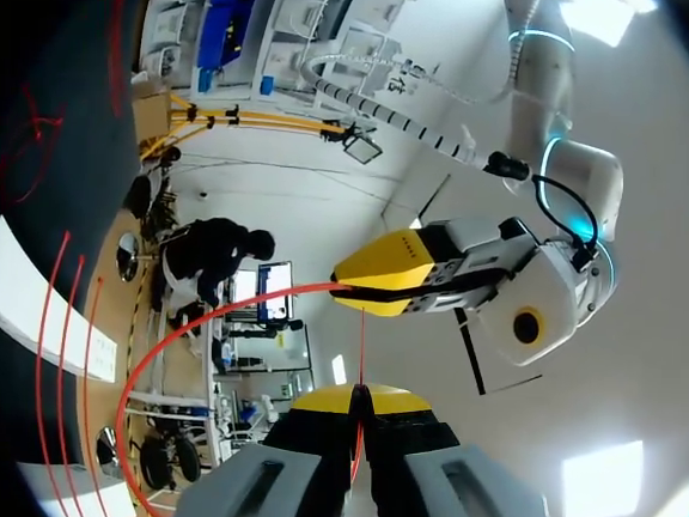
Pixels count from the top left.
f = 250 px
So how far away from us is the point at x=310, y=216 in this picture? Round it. 122 in
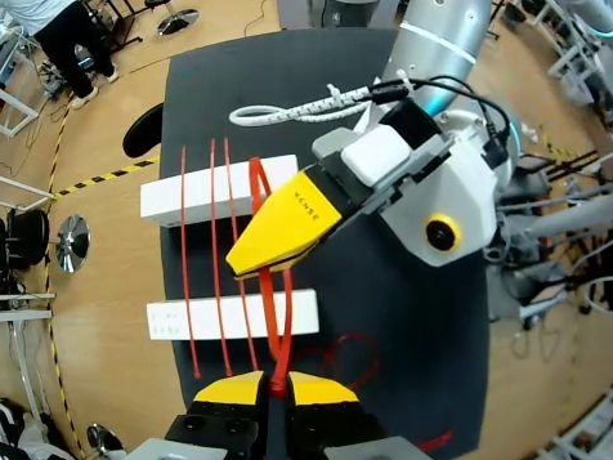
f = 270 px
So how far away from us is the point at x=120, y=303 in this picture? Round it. 48 in
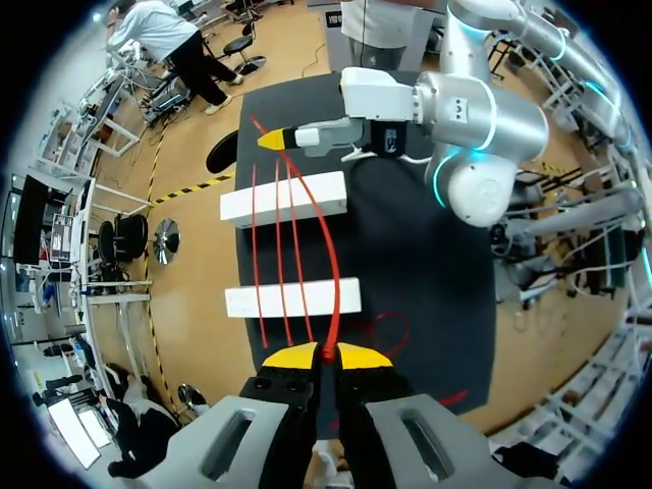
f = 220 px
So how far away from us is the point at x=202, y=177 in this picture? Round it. 56 in
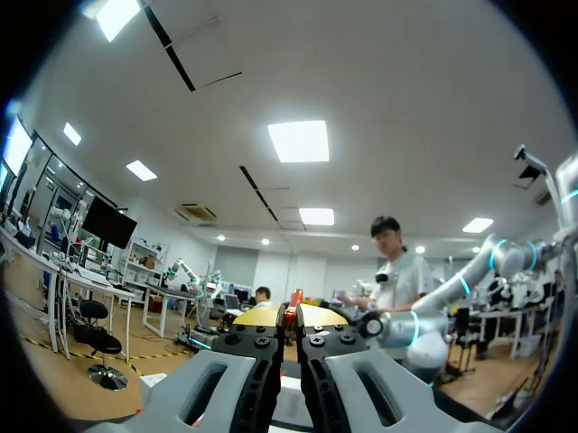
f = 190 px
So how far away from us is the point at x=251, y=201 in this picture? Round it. 133 in
